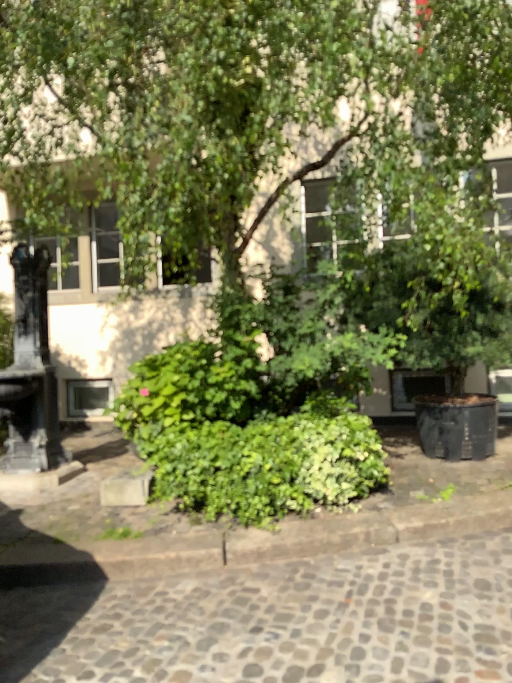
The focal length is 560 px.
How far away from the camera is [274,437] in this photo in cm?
387

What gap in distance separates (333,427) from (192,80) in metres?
2.37

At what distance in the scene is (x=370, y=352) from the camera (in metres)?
4.43

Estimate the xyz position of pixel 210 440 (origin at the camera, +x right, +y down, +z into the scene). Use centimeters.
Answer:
(-32, 70, 388)

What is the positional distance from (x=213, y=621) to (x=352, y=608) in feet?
2.22

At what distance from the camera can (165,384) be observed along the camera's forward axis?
4.21 m

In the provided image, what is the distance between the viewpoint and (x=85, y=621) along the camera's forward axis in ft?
9.07

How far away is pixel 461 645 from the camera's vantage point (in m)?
2.35

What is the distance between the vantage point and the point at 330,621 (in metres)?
2.62

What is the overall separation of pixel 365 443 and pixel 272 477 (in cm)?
79

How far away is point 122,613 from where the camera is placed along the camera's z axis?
2818mm

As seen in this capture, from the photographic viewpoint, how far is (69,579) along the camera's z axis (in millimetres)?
3318

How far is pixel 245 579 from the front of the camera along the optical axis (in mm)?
3109

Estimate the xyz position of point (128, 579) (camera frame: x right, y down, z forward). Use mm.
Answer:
(-743, 1378, 3217)

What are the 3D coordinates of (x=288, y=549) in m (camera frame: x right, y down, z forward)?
(0.19, 1.30, 3.46)

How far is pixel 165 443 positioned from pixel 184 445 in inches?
6.2
